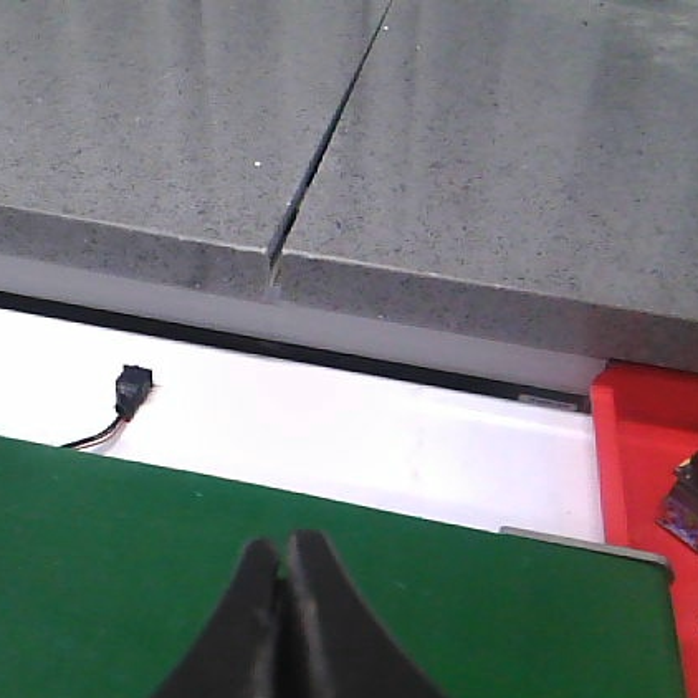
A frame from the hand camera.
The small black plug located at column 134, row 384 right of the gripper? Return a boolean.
False
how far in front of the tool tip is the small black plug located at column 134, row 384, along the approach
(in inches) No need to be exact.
16 in
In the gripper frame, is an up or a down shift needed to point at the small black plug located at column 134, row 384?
Down
